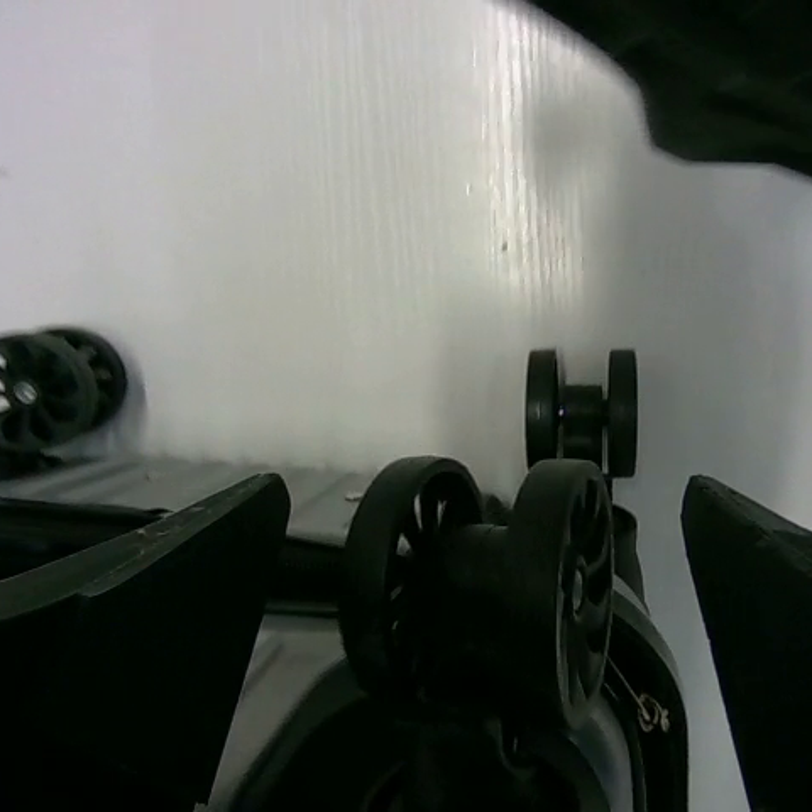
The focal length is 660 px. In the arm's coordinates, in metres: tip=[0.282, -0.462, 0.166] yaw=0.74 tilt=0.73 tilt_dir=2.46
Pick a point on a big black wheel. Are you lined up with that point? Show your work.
Big black wheel: pixel (26, 384)
Where the gripper would land, going straight down: (531, 408)
Gap right in the image ≈ -0.224 m
Gap up in the image ≈ 0.008 m
Image right, in the arm's axes = (cos(yaw), sin(yaw)) = (cos(0.74), sin(0.74)) = (0.738, 0.674)
Image up, in the arm's axes = (-sin(yaw), cos(yaw)) = (-0.674, 0.738)
Move = gap right × image right + gap up × image up = -0.224 × (0.738, 0.674) + 0.008 × (-0.674, 0.738) = (-0.171, -0.145) m
Target = tip + move = (0.282, -0.462) + (-0.171, -0.145) = (0.111, -0.607) m
Length of the move = √((-0.171)² + (-0.145)²) = 0.224 m
Lined up (within 0.02 m)? 0.224 ≥ 0.02, so no
